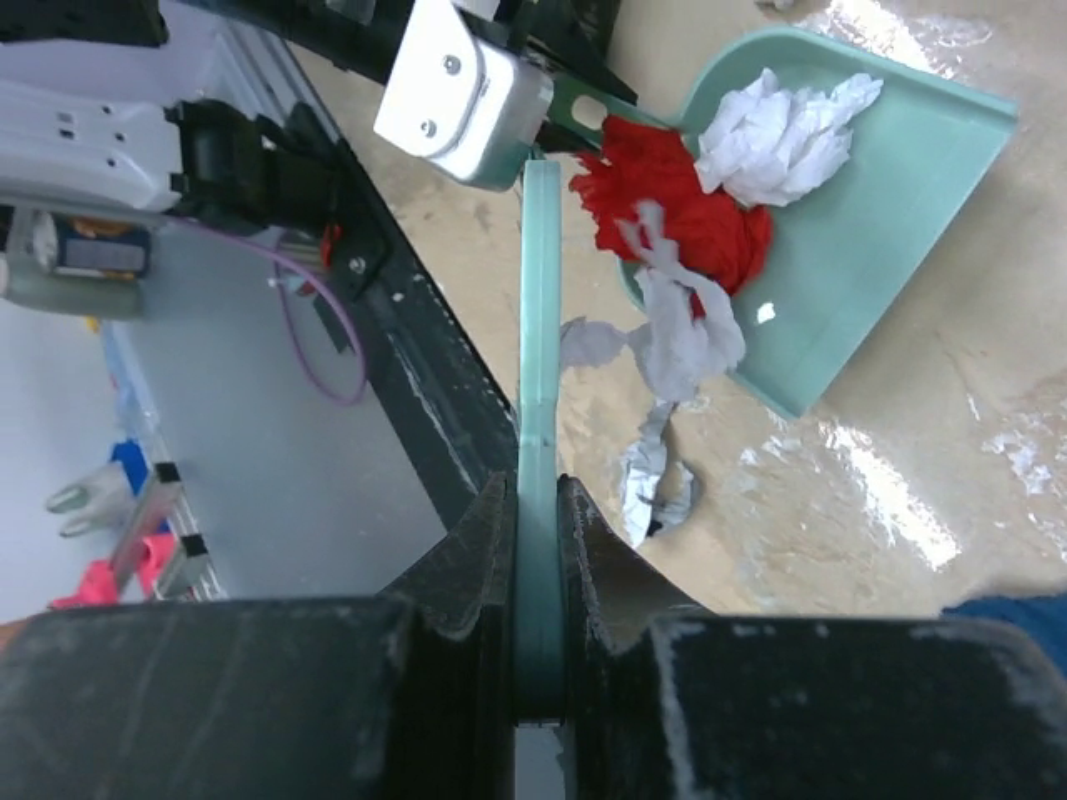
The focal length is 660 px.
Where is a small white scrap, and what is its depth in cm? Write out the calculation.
Position in the image: (776, 142)
Edge pixels: (702, 134), (850, 142)
Size in the image = sqrt((850 - 702)^2 + (142 - 134)^2) = 148 px
True size ≈ 6.2 cm
Distance from the camera = focal length * true size / size in the image = 660 * 6.2 / 148 = 27.6 cm
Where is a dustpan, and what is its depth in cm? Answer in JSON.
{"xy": [857, 237], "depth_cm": 28.1}
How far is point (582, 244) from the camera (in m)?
0.431
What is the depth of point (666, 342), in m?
0.283
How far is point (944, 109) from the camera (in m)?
0.253
